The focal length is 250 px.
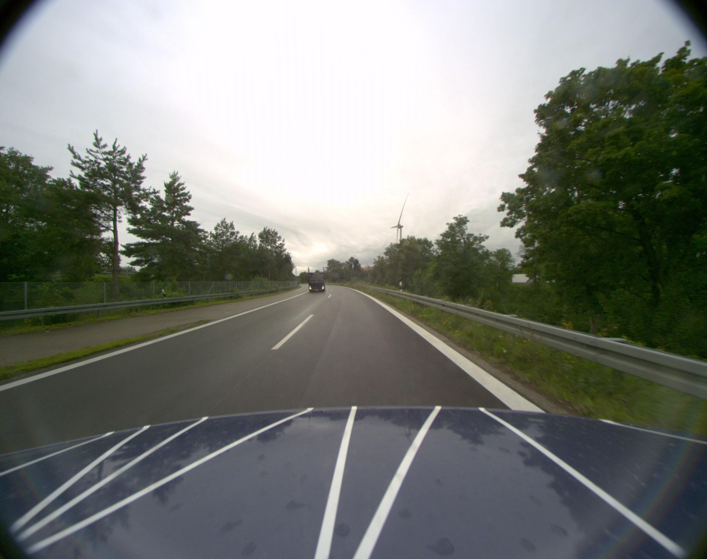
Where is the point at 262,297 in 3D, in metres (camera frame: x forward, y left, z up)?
(28.20, 10.54, -1.72)

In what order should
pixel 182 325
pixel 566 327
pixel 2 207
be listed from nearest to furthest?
pixel 182 325, pixel 2 207, pixel 566 327

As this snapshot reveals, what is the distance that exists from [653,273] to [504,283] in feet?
213

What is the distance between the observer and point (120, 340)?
26.6ft

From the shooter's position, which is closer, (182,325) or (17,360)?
(17,360)

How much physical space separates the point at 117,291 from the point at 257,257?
26.3 m

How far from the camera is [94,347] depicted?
7.29 metres

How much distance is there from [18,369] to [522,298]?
50.2 metres

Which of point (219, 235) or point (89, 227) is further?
point (219, 235)

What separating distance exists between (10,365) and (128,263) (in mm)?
19203

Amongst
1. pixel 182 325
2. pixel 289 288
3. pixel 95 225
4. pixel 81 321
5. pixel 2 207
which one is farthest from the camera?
pixel 289 288

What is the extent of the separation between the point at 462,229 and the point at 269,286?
26.1 metres

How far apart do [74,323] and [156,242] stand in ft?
47.3

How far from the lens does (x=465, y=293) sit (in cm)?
2873

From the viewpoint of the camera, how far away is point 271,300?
23.6 metres

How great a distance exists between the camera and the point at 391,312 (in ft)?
39.1

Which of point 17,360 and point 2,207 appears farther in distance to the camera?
point 2,207

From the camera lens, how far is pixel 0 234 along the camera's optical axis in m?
17.7

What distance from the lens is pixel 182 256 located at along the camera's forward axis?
2262 centimetres

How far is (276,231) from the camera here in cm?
5038

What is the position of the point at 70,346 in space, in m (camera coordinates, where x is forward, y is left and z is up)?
(7.49, 8.57, -1.93)

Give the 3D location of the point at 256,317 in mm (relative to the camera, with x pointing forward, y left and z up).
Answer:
(12530, 4975, -1757)

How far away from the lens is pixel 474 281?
89.8 ft
